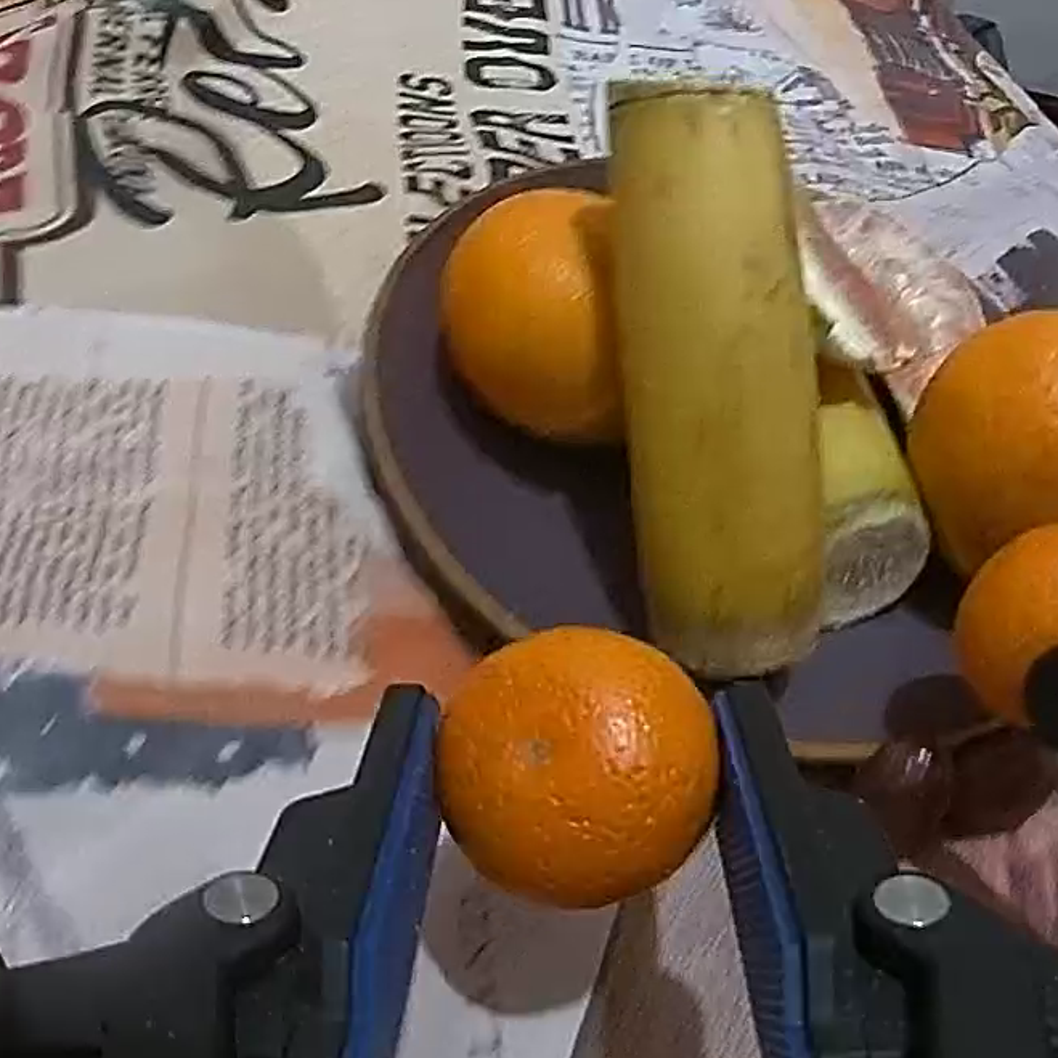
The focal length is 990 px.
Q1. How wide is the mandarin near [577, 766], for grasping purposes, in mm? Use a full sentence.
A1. Measured across, the mandarin near [577, 766] comes to 31 millimeters.

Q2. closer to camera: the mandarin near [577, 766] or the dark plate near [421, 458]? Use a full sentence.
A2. In this photo, of the mandarin near [577, 766] and the dark plate near [421, 458], the one closer to the camera is the mandarin.

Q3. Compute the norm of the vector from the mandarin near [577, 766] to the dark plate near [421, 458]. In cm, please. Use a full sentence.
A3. The distance from the mandarin near [577, 766] to the dark plate near [421, 458] is 11.4 centimeters.

